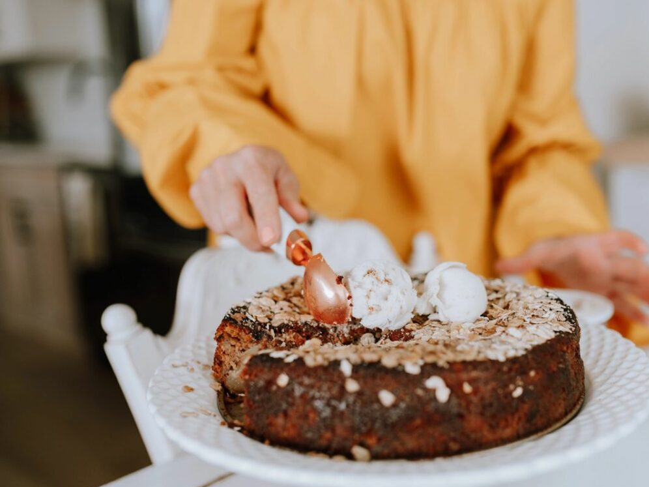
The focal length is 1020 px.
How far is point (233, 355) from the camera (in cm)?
67.0
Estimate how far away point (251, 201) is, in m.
0.778
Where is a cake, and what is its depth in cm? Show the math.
Location: (400, 374)
Edges: (216, 377), (582, 374)
Apparent span = √((582 - 216)² + (377 - 374)²) = 366 px
Actual span ≈ 21.7 cm
Depth = focal length × actual span / apparent span = 1020 × 21.7 / 366 = 60.5 cm
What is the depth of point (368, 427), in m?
0.587
